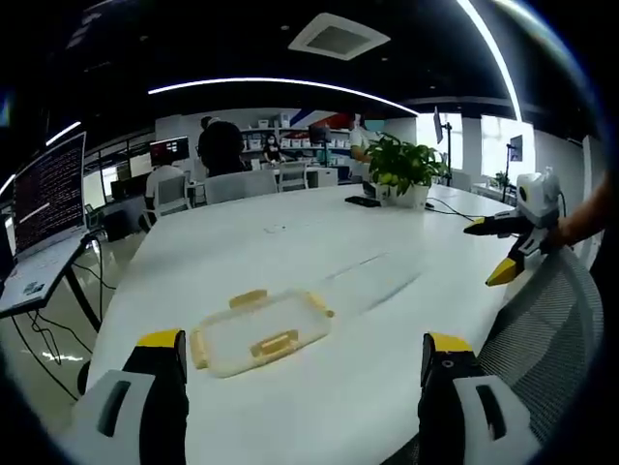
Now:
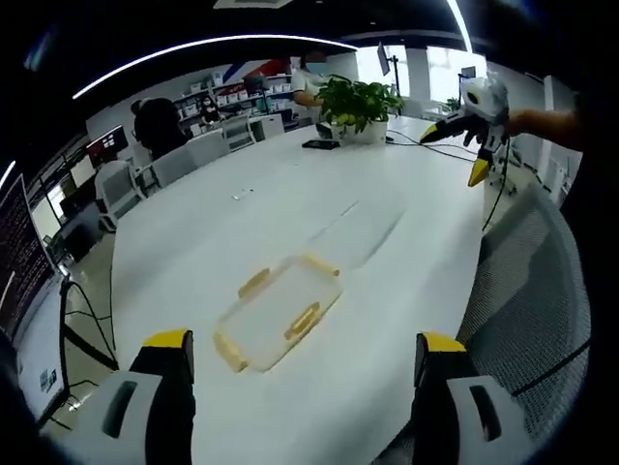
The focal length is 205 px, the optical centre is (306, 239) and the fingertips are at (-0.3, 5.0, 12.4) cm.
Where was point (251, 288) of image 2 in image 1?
[244, 303]
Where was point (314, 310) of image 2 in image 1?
[291, 338]
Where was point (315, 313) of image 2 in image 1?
[292, 341]
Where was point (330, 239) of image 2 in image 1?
[339, 283]
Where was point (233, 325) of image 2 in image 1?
[215, 330]
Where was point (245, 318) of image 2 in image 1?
[229, 328]
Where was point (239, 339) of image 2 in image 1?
[214, 343]
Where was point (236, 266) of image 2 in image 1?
[241, 284]
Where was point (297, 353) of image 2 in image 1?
[263, 372]
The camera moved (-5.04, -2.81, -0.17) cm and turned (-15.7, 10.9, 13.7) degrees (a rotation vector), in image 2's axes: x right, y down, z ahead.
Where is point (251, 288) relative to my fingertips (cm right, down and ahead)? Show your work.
Match in image 1: (244, 303)
Lens distortion: small
Corrected for the turn = (244, 303) rotated by (15.7, -10.9, -13.7) degrees = (215, 265)
Parallax in x = 215 - 251 = -36 px
Pixels from centre = 215 - 306 = -91 px
Depth = (focal length * move right - pixels from centre * move ahead) / parallax = (205 * (-5.04) - (-91) * (-0.17)) / (-36) = (-1033.2 - 15.47) / (-36) = -1048.67 / (-36) = 29.1 cm
Right of the camera ~ -8.1 cm
Down from the camera ~ 7.2 cm
From the fingertips = (right, down, depth) - fingertips = (-8.1, 7.2, 29.1) - (-0.3, 5.0, 12.4) = (-7.8, 2.2, 16.7) cm
Between the fingers? no
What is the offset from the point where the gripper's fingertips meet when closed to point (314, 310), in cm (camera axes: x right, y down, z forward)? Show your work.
Match in image 1: (291, 338)
Lens distortion: small
Corrected for the turn = (291, 338) rotated by (15.7, -10.9, -13.7) degrees = (270, 282)
Parallax in x = 270 - 314 = -44 px
Pixels from centre = 270 - 306 = -36 px
Depth = (focal length * move right - pixels from centre * move ahead) / parallax = (205 * (-5.04) - (-36) * (-0.17)) / (-44) = (-1033.2 - 6.12) / (-44) = -1039.32 / (-44) = 23.6 cm
Right of the camera ~ 1.0 cm
Down from the camera ~ 8.4 cm
From the fingertips = (right, down, depth) - fingertips = (1.0, 8.4, 23.6) - (-0.3, 5.0, 12.4) = (1.3, 3.4, 11.2) cm
Between the fingers? no
